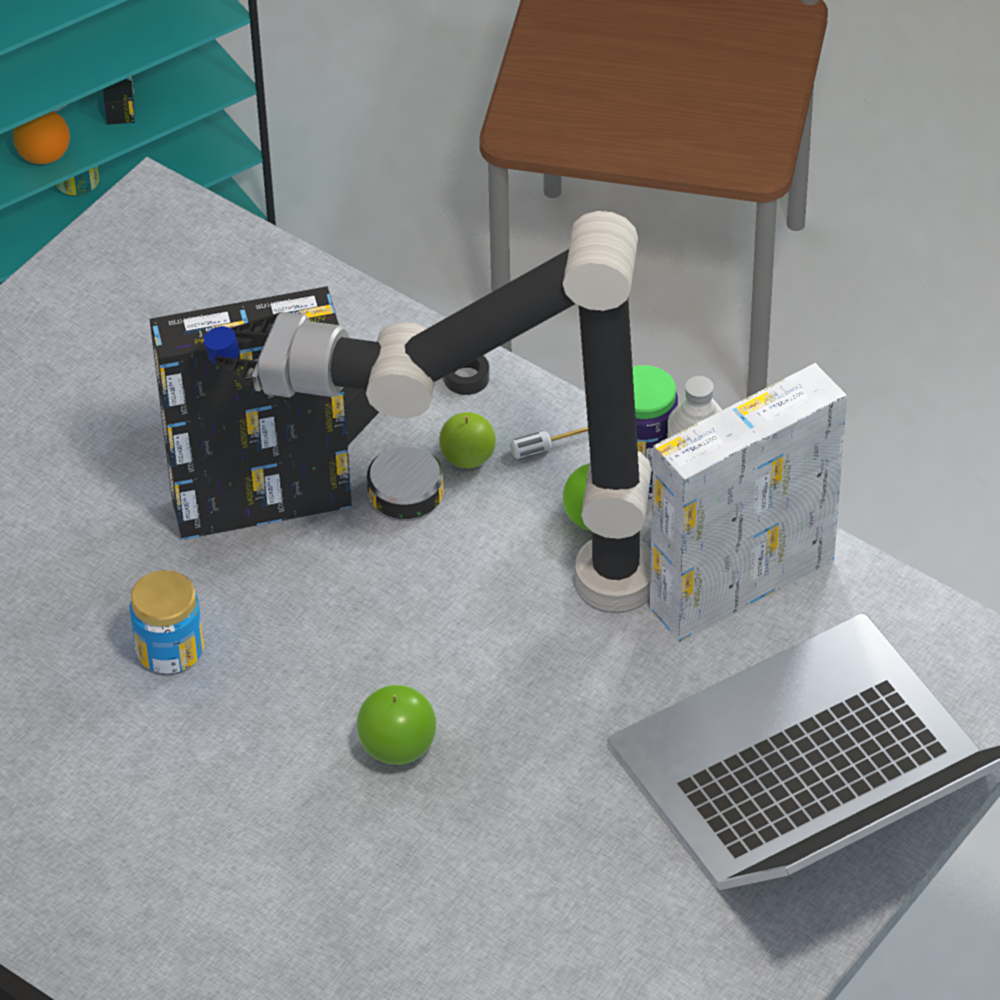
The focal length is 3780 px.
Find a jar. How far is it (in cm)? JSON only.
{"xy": [166, 622], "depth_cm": 398.2}
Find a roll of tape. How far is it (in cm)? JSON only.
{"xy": [472, 381], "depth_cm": 429.3}
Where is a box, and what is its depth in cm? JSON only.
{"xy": [242, 431], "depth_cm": 406.2}
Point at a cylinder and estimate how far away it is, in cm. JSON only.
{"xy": [221, 343], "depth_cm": 389.6}
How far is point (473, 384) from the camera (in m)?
4.294
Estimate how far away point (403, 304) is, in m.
4.400
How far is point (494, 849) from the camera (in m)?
3.893
